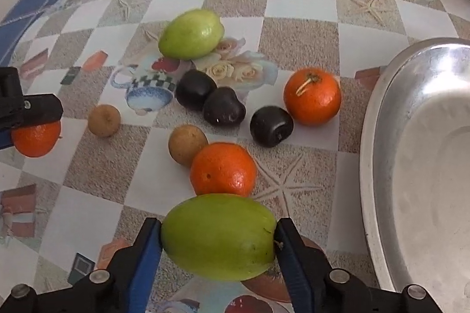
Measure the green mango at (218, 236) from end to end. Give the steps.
Real size ≈ 4.8 cm
Opposite edges: (160, 233), (273, 239)
Size in the image = √((273 − 160)² + (239 − 233)²) = 113 px
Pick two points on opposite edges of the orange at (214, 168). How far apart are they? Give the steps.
Real size ≈ 3.6 cm
Opposite edges: (190, 167), (256, 170)
Size in the image = √((256 − 190)² + (170 − 167)²) = 66 px
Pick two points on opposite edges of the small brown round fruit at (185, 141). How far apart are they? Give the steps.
Real size ≈ 2.4 cm
Opposite edges: (173, 158), (197, 127)
Size in the image = √((197 − 173)² + (158 − 127)²) = 39 px
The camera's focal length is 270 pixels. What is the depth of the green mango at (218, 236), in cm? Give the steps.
Distance from the camera = focal length × real size / size in the image = 270 × 4.8 / 113 = 11.5 cm
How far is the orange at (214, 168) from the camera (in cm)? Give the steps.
Distance from the camera = focal length × real size / size in the image = 270 × 3.6 / 66 = 14.7 cm
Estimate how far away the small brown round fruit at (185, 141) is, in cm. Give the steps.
Distance from the camera = focal length × real size / size in the image = 270 × 2.4 / 39 = 16.6 cm
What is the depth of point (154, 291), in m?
0.150
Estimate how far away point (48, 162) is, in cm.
21.6
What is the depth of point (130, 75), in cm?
23.5
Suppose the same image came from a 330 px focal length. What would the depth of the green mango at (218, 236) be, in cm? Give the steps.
Distance from the camera = focal length × real size / size in the image = 330 × 4.8 / 113 = 14.0 cm
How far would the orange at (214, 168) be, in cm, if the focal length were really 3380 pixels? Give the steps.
Distance from the camera = focal length × real size / size in the image = 3380 × 3.6 / 66 = 184.4 cm
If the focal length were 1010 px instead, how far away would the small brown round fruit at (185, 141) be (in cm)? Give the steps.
Distance from the camera = focal length × real size / size in the image = 1010 × 2.4 / 39 = 62.2 cm
